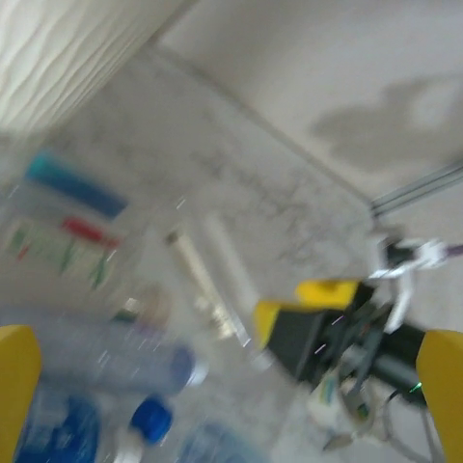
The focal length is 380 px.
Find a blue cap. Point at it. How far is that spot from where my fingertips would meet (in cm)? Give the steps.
Where the fingertips would meet: at (228, 347), depth ≈ 9.5 cm
Blue cap: at (151, 419), depth ≈ 28.9 cm
Forward = object depth - fingertip depth = 28.9 - 9.5 = 19.4 cm
Right of the fingertips ≈ -5.7 cm
Down from the fingertips ≈ 11.6 cm
Distance = sqrt(forward^2 + right^2 + down^2) = sqrt(19.4^2 + (-5.7)^2 + 11.6^2) = 23.3 cm
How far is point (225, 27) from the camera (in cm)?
54.5
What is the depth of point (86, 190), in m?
0.338
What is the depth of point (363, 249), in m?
0.798
